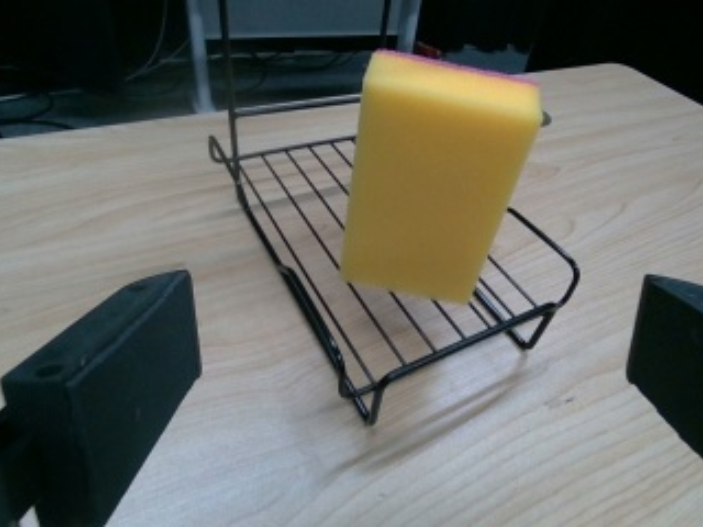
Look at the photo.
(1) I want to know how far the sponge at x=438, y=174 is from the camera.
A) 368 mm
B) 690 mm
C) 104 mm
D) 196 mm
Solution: D) 196 mm
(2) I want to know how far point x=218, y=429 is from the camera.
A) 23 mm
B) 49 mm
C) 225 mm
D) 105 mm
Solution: C) 225 mm
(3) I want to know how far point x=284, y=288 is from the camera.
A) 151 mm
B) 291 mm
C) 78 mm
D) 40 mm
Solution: B) 291 mm
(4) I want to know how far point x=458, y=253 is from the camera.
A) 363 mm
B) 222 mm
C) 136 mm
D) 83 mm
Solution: B) 222 mm
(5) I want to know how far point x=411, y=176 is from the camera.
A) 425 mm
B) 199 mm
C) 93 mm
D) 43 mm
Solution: B) 199 mm
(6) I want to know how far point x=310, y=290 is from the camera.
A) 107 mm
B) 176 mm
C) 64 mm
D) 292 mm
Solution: D) 292 mm
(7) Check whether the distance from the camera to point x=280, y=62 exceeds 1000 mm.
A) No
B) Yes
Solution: B) Yes
